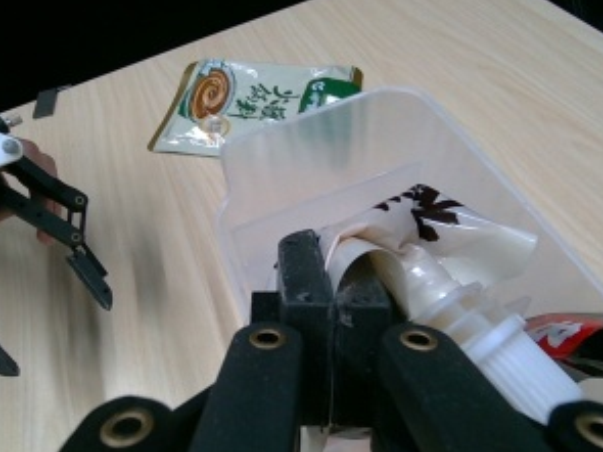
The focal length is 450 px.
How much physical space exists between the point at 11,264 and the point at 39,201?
5.20 inches

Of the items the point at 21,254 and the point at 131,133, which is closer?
the point at 21,254

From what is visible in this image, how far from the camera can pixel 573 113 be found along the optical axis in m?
0.377

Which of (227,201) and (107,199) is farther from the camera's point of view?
(107,199)

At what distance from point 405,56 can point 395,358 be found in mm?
431

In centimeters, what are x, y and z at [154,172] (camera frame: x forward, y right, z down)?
(38.6, -13.0, -4.7)

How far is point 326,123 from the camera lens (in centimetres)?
28.1

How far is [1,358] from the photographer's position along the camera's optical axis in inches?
8.77

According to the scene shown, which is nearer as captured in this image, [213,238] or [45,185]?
[45,185]

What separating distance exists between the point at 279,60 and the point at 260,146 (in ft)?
0.738

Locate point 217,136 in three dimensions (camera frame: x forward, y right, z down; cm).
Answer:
(39.4, -7.5, -8.0)

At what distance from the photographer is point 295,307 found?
0.246ft

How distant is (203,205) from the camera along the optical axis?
1.172 ft

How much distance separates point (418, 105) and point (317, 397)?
22.8 centimetres

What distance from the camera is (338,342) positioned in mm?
76

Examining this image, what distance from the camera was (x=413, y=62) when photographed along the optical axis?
0.438 meters

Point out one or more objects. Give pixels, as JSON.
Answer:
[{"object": "pouch", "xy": [442, 242]}]

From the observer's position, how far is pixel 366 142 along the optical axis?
30.3 centimetres
